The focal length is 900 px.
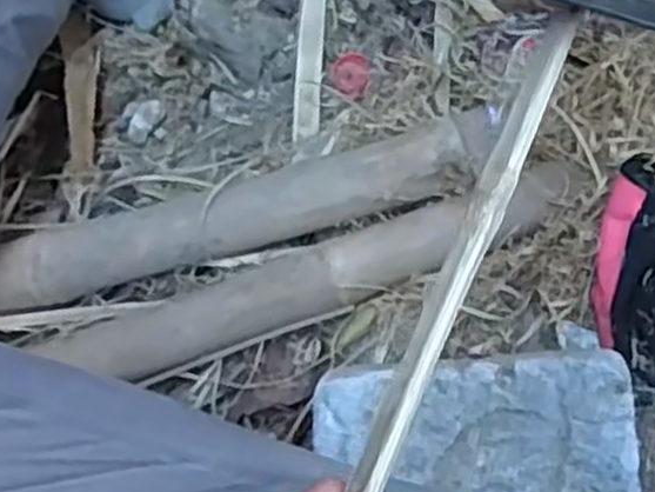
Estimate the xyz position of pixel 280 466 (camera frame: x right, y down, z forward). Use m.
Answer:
(-0.019, 0.100, 0.447)

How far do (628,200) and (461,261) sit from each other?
10.59 inches

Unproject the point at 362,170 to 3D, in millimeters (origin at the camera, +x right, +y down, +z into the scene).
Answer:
(26, -55, 662)

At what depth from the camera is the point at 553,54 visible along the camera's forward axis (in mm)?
426

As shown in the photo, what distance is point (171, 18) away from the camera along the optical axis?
77.3 centimetres

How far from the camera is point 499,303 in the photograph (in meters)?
0.668

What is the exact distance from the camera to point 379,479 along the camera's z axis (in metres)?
0.376

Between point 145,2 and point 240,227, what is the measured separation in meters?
0.232

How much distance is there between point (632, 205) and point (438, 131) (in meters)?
0.152

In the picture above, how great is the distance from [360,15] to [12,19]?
260 millimetres

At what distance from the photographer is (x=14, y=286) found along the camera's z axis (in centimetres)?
68.8

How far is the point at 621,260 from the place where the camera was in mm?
624

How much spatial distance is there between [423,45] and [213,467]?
39.8cm

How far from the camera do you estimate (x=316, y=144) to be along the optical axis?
0.734m

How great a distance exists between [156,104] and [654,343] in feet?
1.445

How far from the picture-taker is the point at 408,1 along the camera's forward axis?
0.741 metres

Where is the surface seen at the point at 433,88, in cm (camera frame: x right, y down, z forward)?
(8.3, -12.3, 70.0)

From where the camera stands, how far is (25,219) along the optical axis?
72.8 cm
